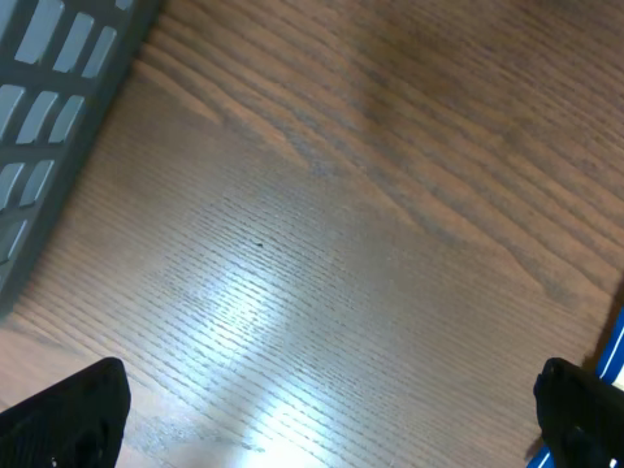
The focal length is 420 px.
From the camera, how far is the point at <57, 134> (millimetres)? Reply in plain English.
The point at <57, 134> sits 210 millimetres from the camera.
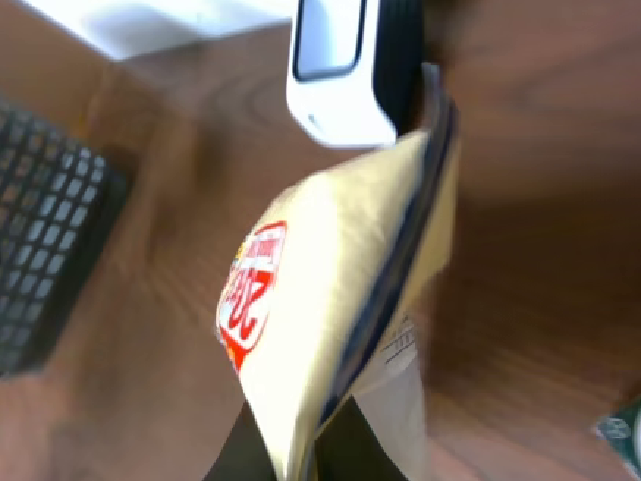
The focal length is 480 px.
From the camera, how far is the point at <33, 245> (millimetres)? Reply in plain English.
The point at <33, 245> sits 589 millimetres from the camera.
